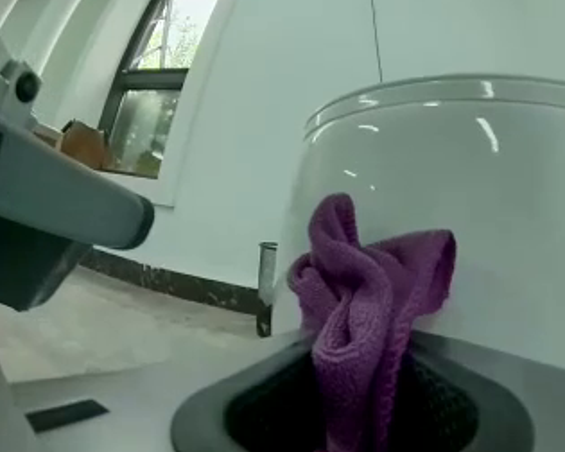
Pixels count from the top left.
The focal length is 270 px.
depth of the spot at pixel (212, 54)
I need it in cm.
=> It's 110.3 cm away.
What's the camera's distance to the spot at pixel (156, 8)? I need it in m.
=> Estimated at 1.546 m.
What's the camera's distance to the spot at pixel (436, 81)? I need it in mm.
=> It's roughly 121 mm from the lens.
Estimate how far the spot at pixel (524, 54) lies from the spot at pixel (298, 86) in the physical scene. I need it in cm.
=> Looks like 106.3 cm.
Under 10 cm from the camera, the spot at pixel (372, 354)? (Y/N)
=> Y
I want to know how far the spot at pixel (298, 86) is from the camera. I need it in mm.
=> 1004 mm from the camera.
